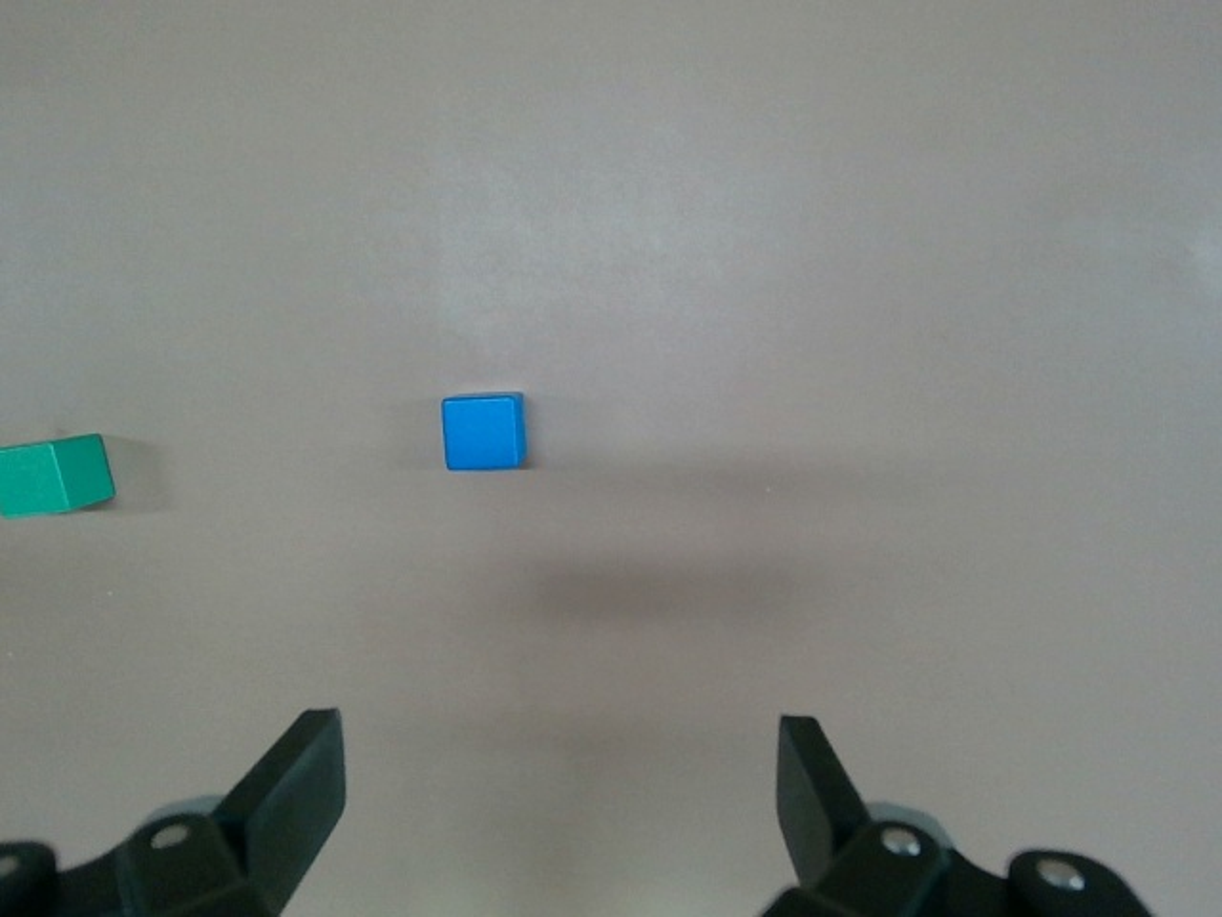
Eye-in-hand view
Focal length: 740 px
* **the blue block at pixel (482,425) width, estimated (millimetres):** 56
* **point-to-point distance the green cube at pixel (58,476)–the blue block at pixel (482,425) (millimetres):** 301
